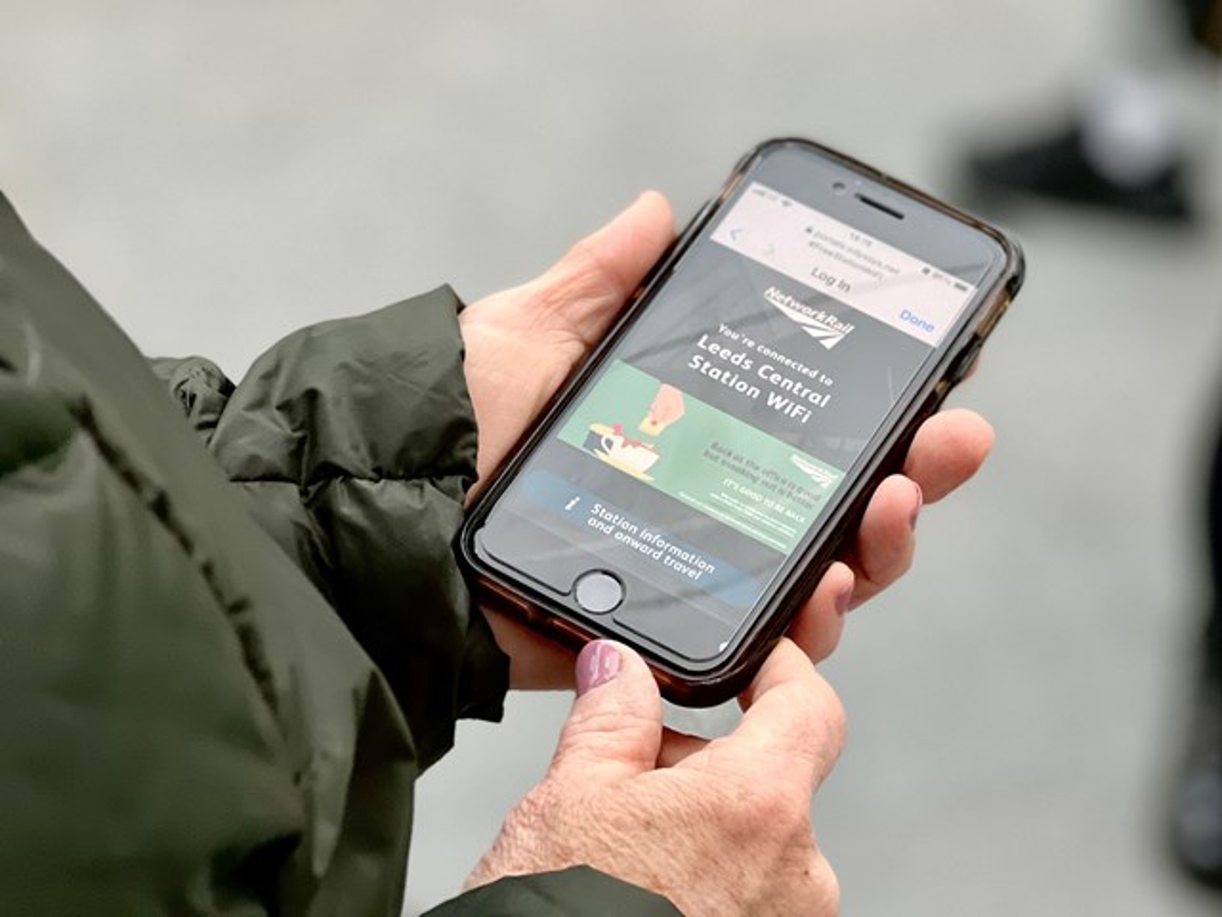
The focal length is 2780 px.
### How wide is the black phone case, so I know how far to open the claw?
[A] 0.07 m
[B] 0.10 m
A

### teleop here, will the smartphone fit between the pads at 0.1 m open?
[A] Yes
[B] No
A

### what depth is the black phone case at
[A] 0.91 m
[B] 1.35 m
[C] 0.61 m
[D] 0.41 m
C

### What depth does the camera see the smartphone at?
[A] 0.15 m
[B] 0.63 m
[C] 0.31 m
B

